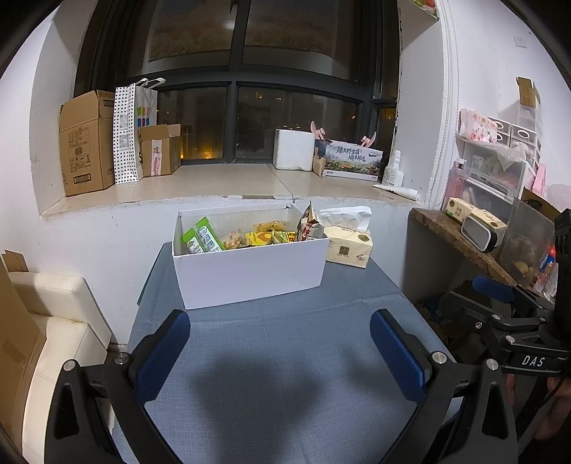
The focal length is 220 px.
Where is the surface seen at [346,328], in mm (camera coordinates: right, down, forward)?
(118, 148, 370)

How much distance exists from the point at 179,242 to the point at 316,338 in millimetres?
331

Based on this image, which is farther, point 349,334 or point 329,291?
point 329,291

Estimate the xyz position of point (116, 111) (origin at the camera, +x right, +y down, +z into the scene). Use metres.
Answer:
(-0.609, -0.499, 0.518)

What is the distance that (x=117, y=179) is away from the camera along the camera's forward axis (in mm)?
656

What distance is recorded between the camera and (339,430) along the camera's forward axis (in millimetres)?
205

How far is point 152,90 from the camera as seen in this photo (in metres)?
0.67

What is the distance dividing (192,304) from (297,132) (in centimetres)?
79.3

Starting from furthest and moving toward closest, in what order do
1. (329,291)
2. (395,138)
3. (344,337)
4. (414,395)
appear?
(395,138)
(329,291)
(344,337)
(414,395)

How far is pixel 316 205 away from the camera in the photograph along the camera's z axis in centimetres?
63.0

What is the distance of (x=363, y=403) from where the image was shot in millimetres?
240

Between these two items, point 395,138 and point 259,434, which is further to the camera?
point 395,138

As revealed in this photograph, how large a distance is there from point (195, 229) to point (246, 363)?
315 mm

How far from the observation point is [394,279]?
2.916 feet

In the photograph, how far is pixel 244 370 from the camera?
284 millimetres

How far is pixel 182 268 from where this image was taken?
327mm

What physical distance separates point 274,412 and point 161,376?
0.23 metres
